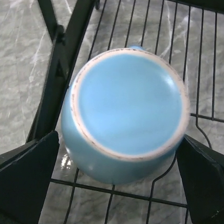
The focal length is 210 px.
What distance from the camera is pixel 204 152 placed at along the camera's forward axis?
100mm

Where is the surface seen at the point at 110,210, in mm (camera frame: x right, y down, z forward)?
(-1, 96, 199)

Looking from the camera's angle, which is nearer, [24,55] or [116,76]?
[116,76]

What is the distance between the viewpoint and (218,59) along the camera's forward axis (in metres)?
0.261

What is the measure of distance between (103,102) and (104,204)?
0.140m

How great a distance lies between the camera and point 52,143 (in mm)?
139

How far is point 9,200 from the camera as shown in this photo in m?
0.090

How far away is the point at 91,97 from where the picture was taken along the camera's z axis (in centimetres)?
9.8

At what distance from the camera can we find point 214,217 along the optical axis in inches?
3.25

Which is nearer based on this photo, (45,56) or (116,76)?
(116,76)

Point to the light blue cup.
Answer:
(127,111)

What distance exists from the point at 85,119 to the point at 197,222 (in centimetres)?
7.8

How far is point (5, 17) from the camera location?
0.855 feet

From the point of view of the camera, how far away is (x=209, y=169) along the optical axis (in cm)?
8.7

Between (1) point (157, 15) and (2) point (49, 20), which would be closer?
(2) point (49, 20)

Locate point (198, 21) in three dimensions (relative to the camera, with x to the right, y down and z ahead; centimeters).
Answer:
(12.0, -12.6, 27.6)

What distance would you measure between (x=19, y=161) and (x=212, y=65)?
0.250 metres

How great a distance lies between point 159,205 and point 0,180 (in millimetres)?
165
